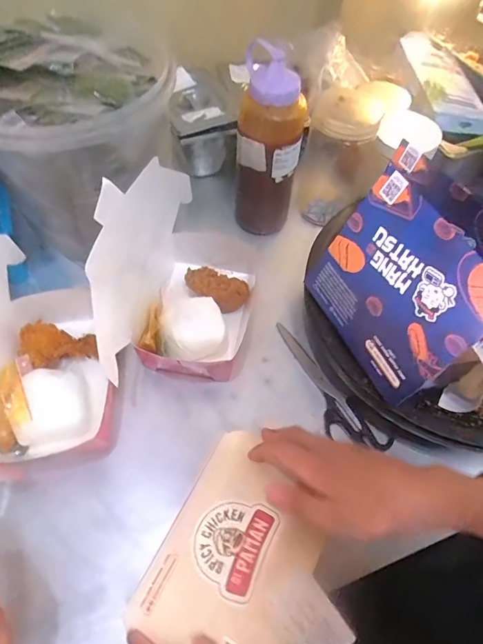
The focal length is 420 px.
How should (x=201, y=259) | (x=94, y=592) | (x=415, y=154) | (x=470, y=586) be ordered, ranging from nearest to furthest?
(x=470, y=586)
(x=94, y=592)
(x=415, y=154)
(x=201, y=259)

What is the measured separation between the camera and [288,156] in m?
0.539

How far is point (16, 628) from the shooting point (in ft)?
1.247

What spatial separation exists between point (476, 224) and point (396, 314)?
0.121 meters

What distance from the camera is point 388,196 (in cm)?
40.1

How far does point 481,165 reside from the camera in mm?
713

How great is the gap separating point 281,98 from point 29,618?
588 mm

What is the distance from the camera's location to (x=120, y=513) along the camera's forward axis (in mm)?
436

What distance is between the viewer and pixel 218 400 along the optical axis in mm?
509

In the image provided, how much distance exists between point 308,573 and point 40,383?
1.078 feet

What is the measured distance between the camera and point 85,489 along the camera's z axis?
1.432 feet

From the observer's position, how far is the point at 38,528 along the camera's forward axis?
0.421 m

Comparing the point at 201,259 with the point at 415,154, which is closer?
the point at 415,154

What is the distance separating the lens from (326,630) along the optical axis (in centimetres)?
29.9

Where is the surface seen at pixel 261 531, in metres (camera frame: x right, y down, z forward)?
(0.016, 0.176, 0.354)

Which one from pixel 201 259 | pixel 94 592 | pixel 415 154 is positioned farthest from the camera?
pixel 201 259

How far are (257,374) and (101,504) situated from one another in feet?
0.740

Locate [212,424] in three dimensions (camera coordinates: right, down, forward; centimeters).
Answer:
(-3.4, 12.0, 49.4)

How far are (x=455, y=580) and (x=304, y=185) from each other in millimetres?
576

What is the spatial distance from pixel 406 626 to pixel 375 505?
0.114 meters

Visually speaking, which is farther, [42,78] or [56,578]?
[42,78]

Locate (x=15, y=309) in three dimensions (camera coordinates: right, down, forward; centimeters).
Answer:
(-27.3, -1.5, 51.0)

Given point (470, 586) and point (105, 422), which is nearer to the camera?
point (470, 586)
